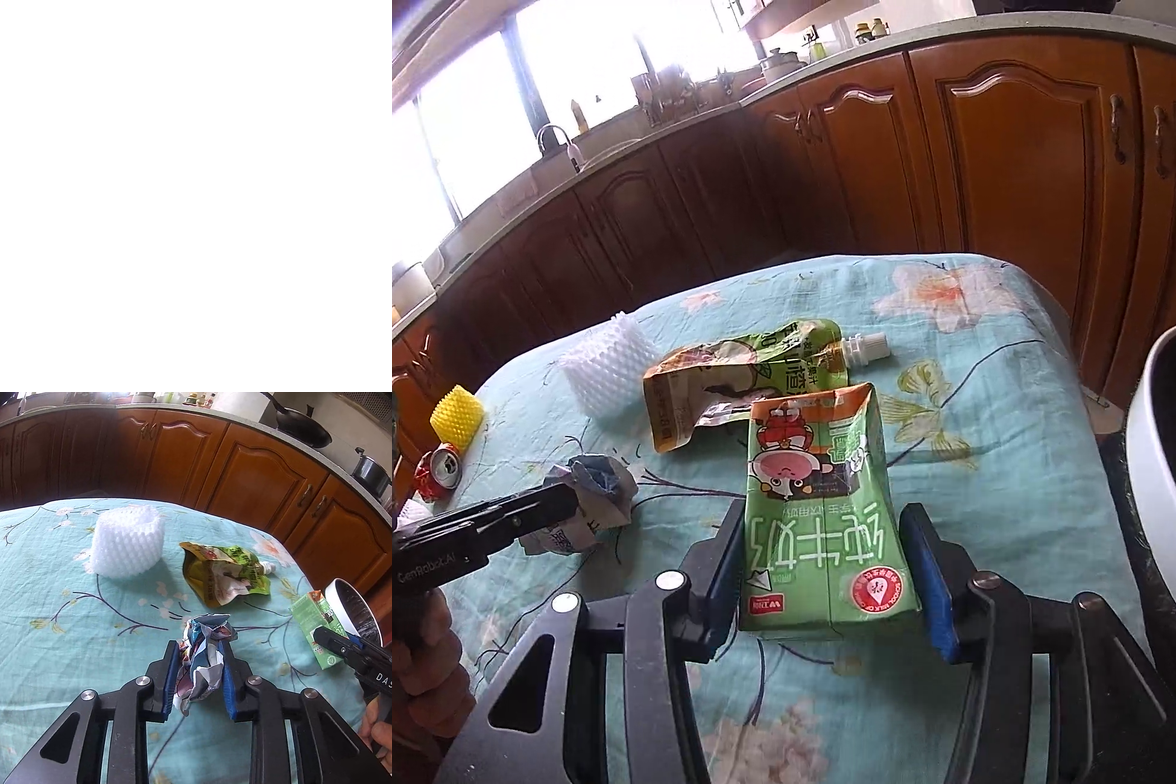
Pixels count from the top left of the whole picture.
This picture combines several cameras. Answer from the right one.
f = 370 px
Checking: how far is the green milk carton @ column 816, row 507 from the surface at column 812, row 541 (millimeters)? 11
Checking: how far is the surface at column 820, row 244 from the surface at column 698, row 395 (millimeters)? 1231
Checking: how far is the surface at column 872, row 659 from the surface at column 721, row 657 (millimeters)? 60
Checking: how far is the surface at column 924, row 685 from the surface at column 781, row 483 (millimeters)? 85
